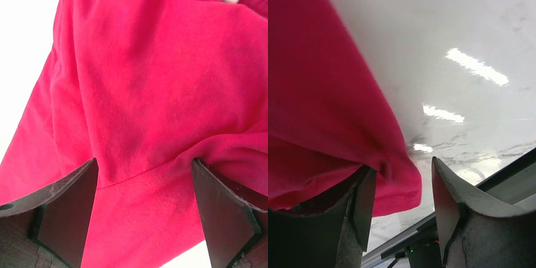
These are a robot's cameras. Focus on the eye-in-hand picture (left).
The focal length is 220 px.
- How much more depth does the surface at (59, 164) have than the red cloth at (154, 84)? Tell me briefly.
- By about 6.6 cm.
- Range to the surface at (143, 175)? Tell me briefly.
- Maybe 15.4 cm.
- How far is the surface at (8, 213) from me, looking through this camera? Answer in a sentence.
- I'd estimate 6.4 cm.
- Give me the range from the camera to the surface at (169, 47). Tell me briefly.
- About 13.8 cm.
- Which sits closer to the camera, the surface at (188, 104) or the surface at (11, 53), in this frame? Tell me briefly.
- Closer: the surface at (188, 104)
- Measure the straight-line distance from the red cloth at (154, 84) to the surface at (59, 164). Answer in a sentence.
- The distance is about 12.4 cm.
